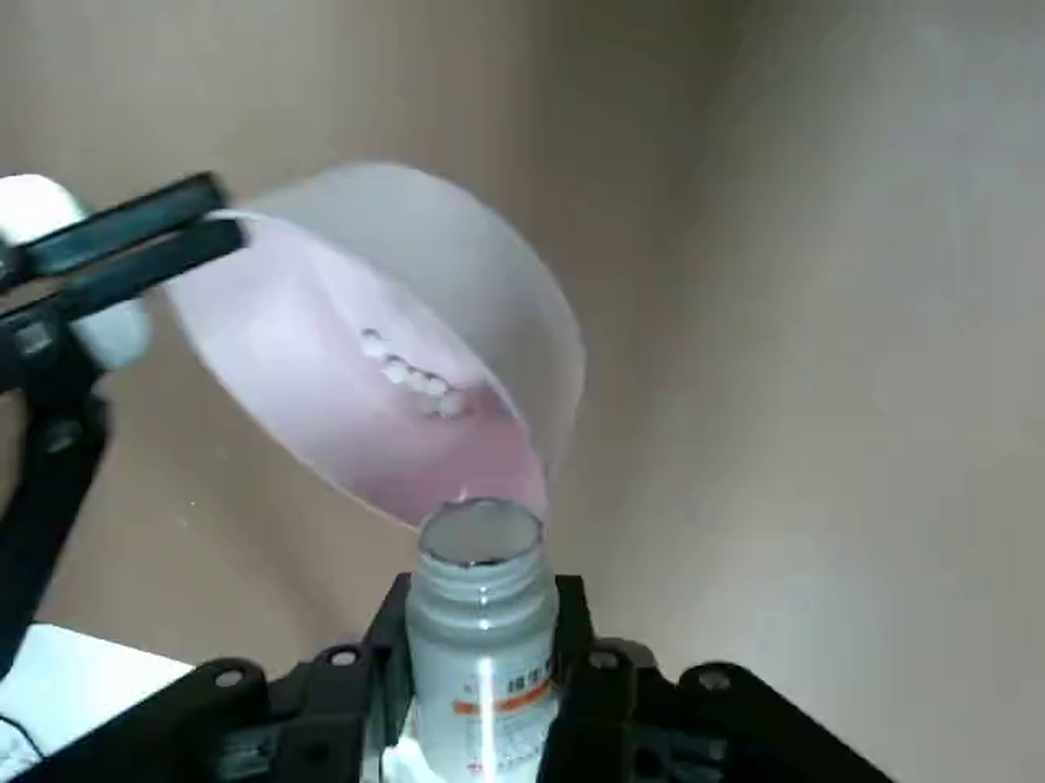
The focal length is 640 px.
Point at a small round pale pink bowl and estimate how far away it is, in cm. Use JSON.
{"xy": [364, 248], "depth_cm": 15.2}
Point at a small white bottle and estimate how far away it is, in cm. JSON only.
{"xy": [484, 596], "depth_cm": 12.0}
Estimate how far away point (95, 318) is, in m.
0.169
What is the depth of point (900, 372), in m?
0.395
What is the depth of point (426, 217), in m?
0.168
